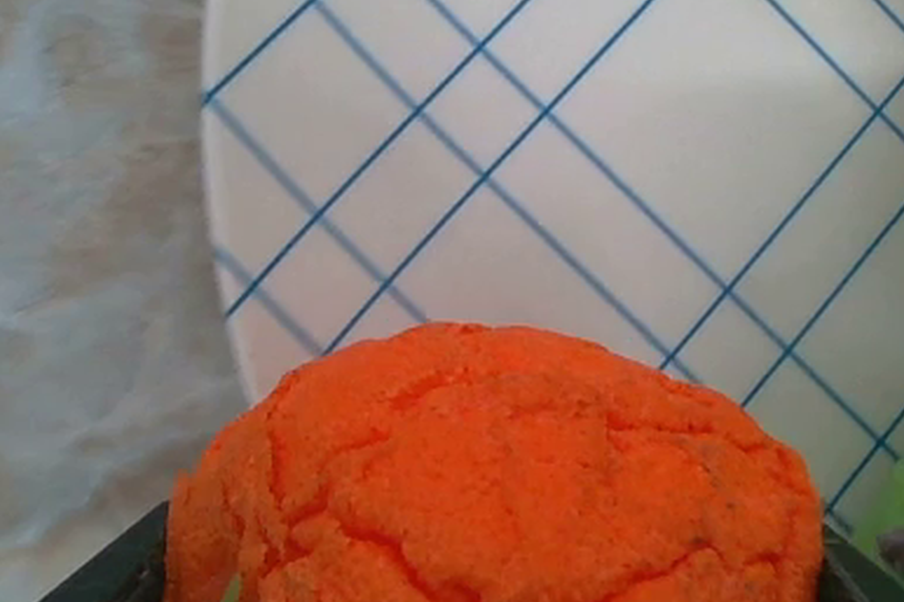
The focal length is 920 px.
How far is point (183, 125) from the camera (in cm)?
12.2
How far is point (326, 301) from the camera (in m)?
0.116
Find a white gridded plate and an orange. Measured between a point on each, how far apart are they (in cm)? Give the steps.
White gridded plate: at (488, 15), depth ≈ 12.4 cm
Orange: at (500, 530), depth ≈ 7.1 cm
Gap in the image plane ≈ 5.2 cm
Depth gap = 12.4 - 7.1 = 5.3 cm
Straight-line distance = √(gap in the image plane² + depth gap²) = √(5.2² + 5.3²) = 7.4 cm
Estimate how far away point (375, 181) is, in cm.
11.9
